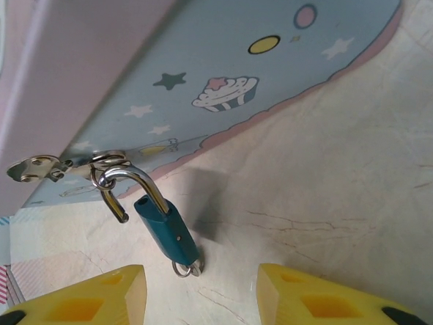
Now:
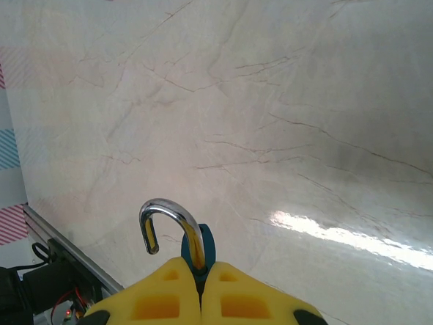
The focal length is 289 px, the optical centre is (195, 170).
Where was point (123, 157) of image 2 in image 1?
[102, 265]
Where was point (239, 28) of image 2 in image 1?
[256, 159]
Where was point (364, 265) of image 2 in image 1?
out of view
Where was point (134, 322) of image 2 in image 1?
on the gripper
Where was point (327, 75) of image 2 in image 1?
[410, 281]
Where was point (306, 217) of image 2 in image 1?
out of view
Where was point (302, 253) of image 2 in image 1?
out of view
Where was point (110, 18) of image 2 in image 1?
hidden
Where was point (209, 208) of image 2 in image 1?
out of view
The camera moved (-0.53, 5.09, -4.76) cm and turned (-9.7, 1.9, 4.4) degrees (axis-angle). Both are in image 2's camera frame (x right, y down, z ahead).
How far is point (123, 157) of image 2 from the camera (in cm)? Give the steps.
In image 1: (102, 265)
Lens distortion: small
Without the rotation = (102, 265) rotated by (9.7, -1.9, -4.4) degrees = (101, 221)
Shift in y = 221 - 157 = 64 px
Pixels from centre = 221 - 170 = 51 px
Depth = (focal length * move down - pixels from centre * move ahead) / shift = (289 * 5.09 - 51 * (-4.76)) / 64 = (1471.01 - (-242.76)) / 64 = 1713.77 / 64 = 26.8 cm
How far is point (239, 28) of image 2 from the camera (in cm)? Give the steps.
In image 1: (256, 159)
Lens distortion: small
Without the rotation = (256, 159) rotated by (9.7, -1.9, -4.4) degrees = (244, 105)
Shift in y = 105 - 28 = 77 px
Pixels from centre = 105 - 170 = -65 px
Depth = (focal length * move down - pixels from centre * move ahead) / shift = (289 * 5.09 - (-65) * (-4.76)) / 77 = (1471.01 - 309.4) / 77 = 1161.61 / 77 = 15.1 cm
